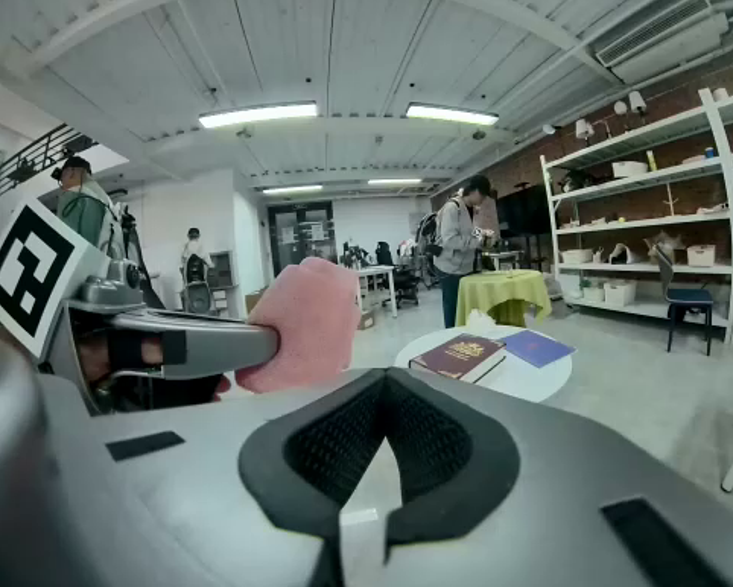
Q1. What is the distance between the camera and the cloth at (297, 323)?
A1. 0.18m.

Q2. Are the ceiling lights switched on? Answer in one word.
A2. Yes

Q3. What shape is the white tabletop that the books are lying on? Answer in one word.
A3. Round

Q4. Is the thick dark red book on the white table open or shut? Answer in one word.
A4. Shut

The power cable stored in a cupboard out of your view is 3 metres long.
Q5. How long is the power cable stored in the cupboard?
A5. 3 metres

